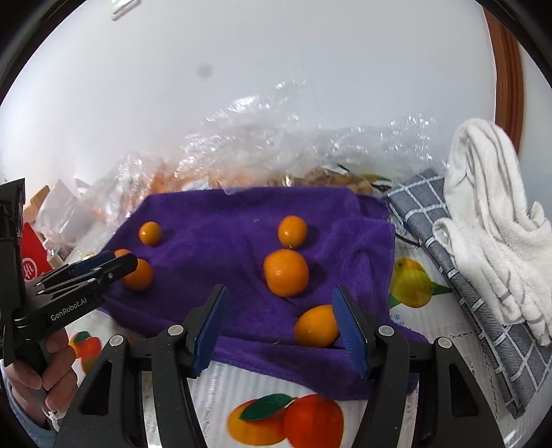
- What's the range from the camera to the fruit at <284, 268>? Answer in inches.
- about 6.7in
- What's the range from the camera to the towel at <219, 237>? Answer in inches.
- about 10.3in
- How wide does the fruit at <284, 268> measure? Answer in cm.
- about 3.7cm
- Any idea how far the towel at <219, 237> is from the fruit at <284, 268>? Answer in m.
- about 0.124m
